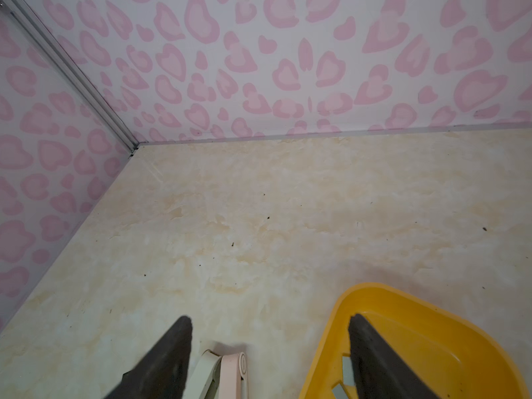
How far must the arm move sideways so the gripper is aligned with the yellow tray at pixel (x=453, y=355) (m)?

0.213 meters right

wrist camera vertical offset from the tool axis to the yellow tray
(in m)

0.175 meters down

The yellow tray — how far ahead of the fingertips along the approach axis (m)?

about 0.088 meters

